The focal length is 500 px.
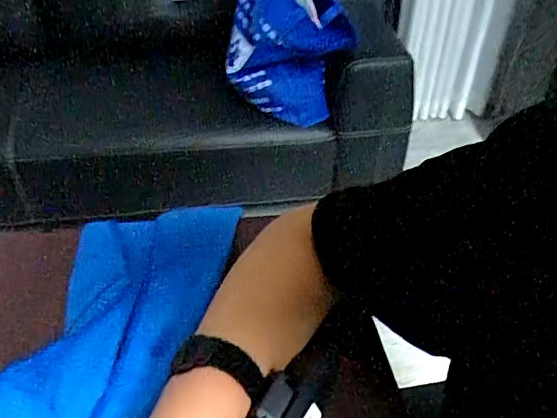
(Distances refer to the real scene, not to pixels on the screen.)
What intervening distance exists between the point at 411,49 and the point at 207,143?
3.378ft

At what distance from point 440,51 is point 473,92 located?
264mm

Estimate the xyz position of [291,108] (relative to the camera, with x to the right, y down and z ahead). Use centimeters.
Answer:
(3.7, -27.9, 139.6)

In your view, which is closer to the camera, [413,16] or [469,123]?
[413,16]

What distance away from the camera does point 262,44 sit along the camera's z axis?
1.259 metres

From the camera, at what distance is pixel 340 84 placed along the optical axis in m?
1.420

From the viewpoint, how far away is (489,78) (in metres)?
2.222

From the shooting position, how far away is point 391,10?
1.807m

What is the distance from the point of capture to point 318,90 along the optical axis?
1.389m

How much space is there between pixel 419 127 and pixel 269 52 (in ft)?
3.899

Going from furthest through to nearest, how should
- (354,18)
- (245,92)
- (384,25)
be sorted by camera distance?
(384,25) → (354,18) → (245,92)

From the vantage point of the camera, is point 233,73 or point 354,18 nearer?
point 233,73

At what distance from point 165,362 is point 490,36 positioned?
2.182 m

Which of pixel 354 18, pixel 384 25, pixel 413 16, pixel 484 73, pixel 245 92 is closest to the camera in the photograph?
pixel 245 92

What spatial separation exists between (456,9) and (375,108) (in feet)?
2.611

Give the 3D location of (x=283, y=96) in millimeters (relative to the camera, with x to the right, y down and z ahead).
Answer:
(14, -301, 1352)

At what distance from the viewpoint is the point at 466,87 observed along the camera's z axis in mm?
2207

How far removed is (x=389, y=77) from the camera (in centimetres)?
158.4

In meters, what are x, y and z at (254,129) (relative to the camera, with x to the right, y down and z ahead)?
(-0.066, -0.214, 1.363)

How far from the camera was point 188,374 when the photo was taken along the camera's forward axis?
289mm

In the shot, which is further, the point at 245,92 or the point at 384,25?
the point at 384,25

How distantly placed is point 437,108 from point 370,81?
0.822m

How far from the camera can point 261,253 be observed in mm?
385
